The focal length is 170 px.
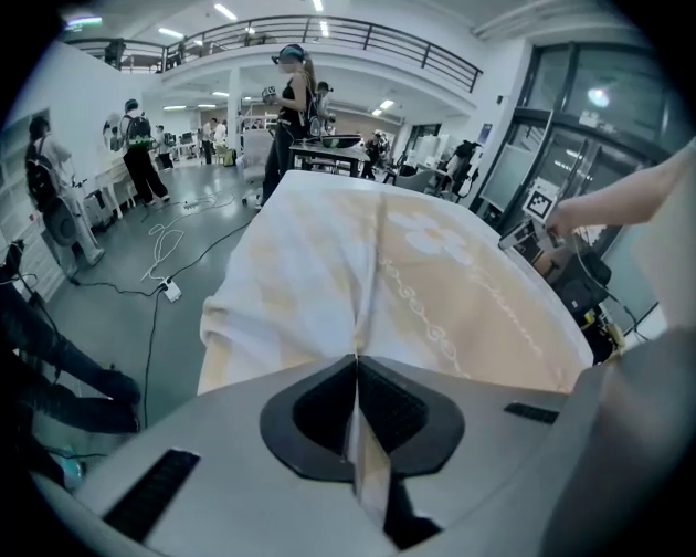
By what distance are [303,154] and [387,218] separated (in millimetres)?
1165

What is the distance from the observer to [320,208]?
0.932 ft

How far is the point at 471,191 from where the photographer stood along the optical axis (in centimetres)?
268.1

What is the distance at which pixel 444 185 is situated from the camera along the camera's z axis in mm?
2984

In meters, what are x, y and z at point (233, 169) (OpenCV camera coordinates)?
(-2.304, -2.176, 2.602)

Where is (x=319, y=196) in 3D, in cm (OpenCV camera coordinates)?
(-5.9, -17.0, 32.1)

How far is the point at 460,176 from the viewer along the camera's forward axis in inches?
97.65

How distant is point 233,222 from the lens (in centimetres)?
143.1

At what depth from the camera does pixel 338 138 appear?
3.934 feet

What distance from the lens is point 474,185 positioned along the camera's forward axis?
2.569 meters

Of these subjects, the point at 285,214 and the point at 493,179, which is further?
the point at 493,179

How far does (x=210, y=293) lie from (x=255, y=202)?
50.00 inches

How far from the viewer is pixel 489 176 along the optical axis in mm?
2363

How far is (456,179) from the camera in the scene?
2.578 metres

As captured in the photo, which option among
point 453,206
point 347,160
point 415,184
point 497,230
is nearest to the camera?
point 453,206

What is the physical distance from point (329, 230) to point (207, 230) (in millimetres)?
1727

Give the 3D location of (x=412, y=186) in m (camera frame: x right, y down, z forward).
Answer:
(0.643, -0.925, 1.470)

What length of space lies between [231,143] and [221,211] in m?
2.745

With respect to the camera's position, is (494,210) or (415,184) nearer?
(415,184)

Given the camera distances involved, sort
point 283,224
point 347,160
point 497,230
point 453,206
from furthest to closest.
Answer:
point 497,230 → point 347,160 → point 453,206 → point 283,224

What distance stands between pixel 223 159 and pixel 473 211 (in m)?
5.712

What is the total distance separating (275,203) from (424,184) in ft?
5.745

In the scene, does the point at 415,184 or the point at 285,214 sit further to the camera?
the point at 415,184
